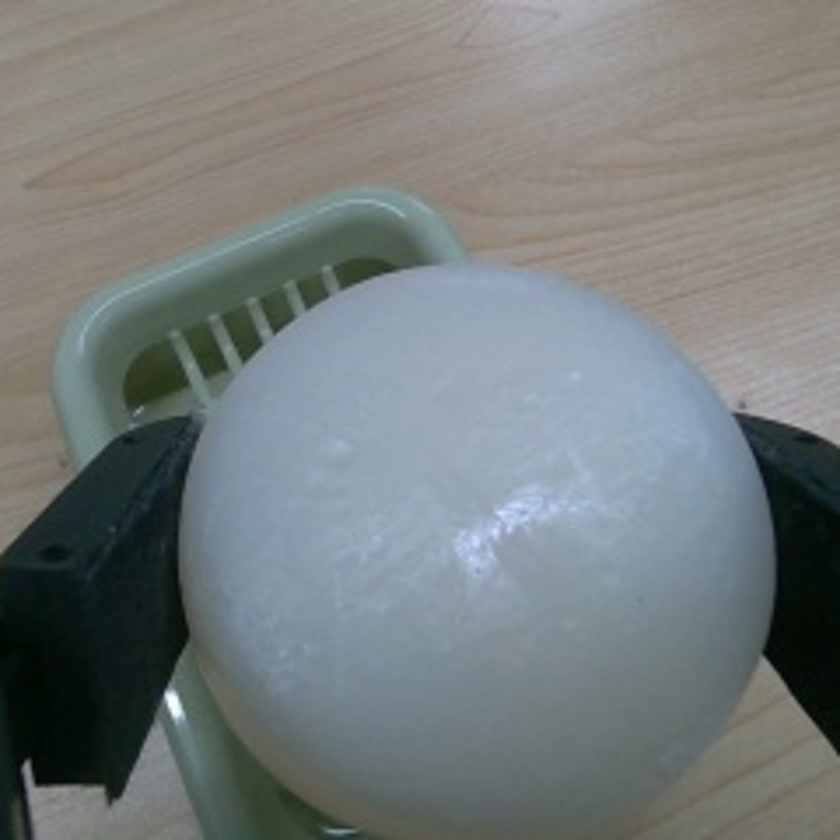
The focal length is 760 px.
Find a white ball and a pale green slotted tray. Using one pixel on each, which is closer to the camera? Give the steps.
White ball: at (477, 533), depth ~ 6.9 cm
Pale green slotted tray: at (166, 330), depth ~ 15.8 cm
Compare the depths: 6.9 < 15.8
Answer: white ball
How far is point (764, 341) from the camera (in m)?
0.179
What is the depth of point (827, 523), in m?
0.076
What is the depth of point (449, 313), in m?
0.081
